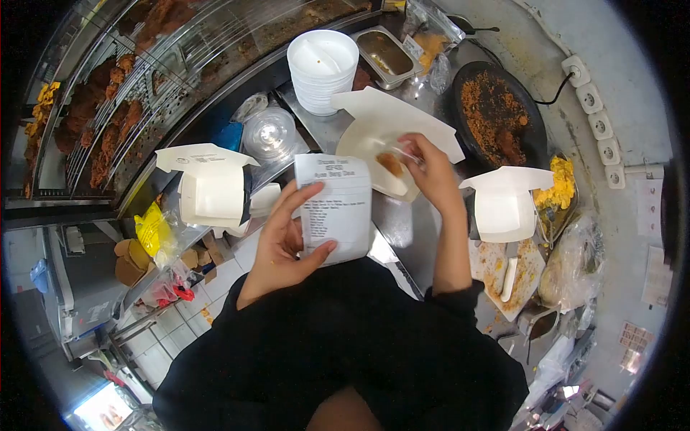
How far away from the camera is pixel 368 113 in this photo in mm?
398

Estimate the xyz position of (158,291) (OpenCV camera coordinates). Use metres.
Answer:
(-1.153, 0.479, 0.959)

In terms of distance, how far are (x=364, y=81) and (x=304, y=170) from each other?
1.404 feet

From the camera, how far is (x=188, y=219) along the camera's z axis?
0.453 m

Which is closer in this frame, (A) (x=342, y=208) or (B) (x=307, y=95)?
(A) (x=342, y=208)

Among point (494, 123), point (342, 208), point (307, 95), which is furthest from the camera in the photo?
point (494, 123)

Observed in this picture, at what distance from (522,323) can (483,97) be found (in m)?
0.713

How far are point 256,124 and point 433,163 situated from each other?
41.3 centimetres

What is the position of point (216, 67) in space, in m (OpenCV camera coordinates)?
(-0.286, -0.334, 0.357)

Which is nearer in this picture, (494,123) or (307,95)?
(307,95)

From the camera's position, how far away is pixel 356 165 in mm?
231

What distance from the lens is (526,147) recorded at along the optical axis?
448mm

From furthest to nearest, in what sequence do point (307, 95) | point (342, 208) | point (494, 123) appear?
point (494, 123) → point (307, 95) → point (342, 208)

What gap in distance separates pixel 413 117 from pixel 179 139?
49.7 centimetres

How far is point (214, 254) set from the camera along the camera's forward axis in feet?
3.335

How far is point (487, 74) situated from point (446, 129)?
36.9 centimetres

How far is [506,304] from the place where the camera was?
0.502 metres

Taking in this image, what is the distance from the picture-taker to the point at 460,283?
1.031 ft

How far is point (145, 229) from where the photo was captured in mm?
441

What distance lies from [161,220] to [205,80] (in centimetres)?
38.6

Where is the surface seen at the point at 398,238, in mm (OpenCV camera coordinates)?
(130, 55, 502)

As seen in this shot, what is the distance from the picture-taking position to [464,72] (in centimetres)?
42.6
